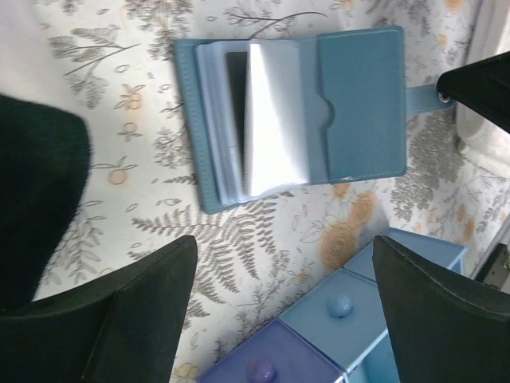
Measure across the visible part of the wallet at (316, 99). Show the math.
True span ≈ 10.2 cm
Edges: (305, 37), (331, 182)
Apparent span = √((331 - 305)² + (182 - 37)²) = 147 px
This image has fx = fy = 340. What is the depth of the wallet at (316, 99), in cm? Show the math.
Depth = focal length · true span / apparent span = 340 · 10.2 / 147 = 23.6 cm
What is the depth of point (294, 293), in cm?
28.2
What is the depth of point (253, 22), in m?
0.219
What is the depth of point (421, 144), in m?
0.353
